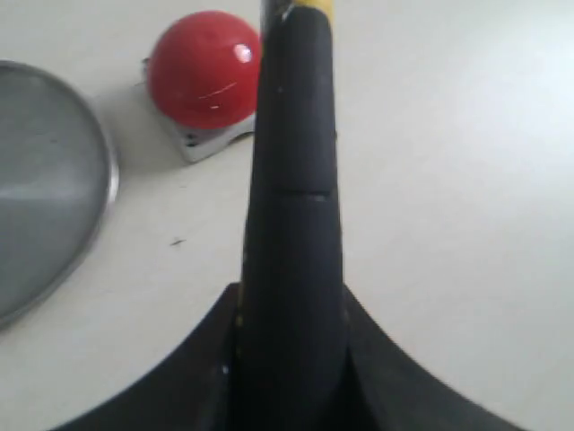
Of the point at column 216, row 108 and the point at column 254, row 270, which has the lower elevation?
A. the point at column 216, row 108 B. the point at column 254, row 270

A

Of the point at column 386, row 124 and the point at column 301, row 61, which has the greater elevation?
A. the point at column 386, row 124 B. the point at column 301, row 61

B

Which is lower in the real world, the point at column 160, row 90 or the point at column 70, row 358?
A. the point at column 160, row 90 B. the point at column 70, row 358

B

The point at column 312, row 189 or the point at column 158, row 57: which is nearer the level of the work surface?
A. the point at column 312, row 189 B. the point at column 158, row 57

B

